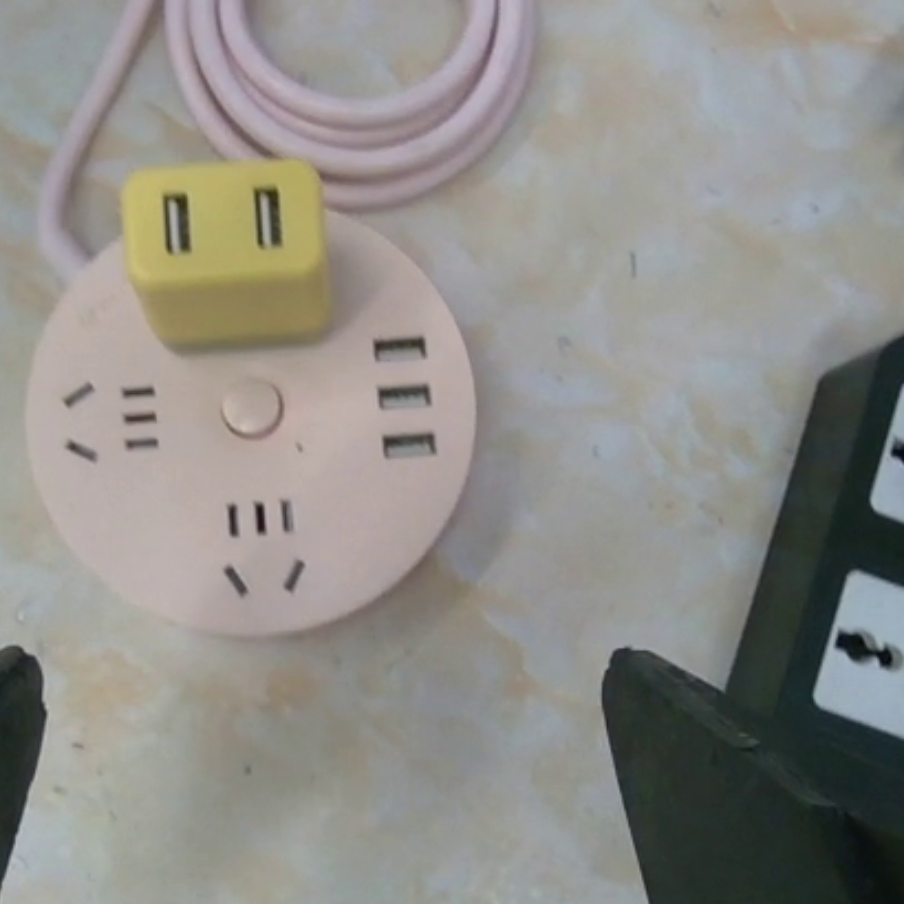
For my lab report, what is the width of the plug at 221,219? A rough figure will do. Tell me briefly.
Answer:
Close to 4 centimetres.
The plug at 221,219 and the black power strip at 872,644: which is further from the camera? Tell me briefly.
Answer:
I'd go with the black power strip.
